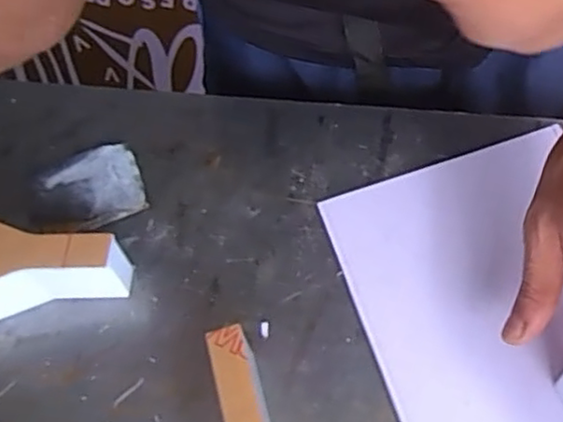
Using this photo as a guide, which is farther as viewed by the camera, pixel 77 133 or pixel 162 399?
pixel 77 133

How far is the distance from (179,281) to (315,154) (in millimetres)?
121

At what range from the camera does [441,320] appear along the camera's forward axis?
14.67 inches

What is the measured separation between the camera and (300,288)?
1.297 feet

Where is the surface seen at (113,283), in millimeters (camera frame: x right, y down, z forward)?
(-105, 46, 429)

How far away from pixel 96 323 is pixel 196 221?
8.5 cm

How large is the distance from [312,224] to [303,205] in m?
0.01

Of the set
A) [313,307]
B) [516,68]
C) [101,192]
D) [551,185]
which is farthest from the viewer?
[516,68]

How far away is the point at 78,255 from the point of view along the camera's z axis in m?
0.37

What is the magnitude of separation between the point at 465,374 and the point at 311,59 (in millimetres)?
244

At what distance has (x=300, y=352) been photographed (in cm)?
37.6

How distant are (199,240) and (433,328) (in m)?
0.15

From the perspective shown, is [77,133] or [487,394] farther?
[77,133]

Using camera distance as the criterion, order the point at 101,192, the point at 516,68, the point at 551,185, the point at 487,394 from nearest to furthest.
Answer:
the point at 551,185
the point at 487,394
the point at 101,192
the point at 516,68

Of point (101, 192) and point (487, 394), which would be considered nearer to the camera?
point (487, 394)

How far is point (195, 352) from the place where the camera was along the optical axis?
0.38 metres

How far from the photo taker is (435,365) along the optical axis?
35.9 cm

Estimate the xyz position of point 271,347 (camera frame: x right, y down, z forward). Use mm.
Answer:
(-5, 78, 380)

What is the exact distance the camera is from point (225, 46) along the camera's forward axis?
1.652ft

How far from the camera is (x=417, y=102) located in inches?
20.24

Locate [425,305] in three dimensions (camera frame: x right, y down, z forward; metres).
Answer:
(0.083, 0.055, 0.378)

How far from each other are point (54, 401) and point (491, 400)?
0.784ft

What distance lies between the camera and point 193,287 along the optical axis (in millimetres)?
404
